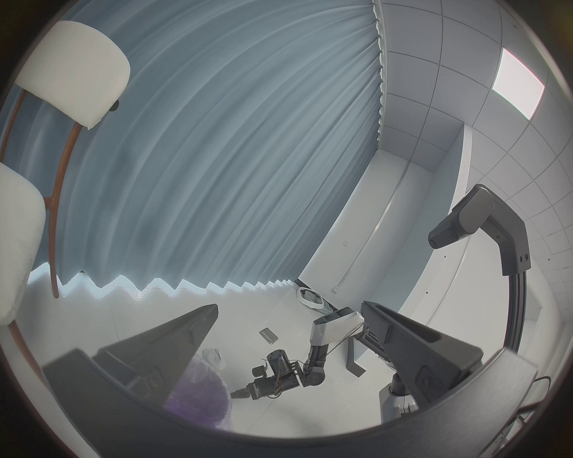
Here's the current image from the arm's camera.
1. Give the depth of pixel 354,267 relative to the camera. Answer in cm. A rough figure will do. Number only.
217
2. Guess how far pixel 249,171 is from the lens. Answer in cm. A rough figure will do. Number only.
73
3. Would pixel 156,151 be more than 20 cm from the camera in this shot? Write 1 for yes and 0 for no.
1
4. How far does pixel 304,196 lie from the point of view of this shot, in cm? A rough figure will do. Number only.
132
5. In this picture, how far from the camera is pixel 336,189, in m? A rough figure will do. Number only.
1.76
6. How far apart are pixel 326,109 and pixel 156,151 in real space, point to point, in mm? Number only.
1059
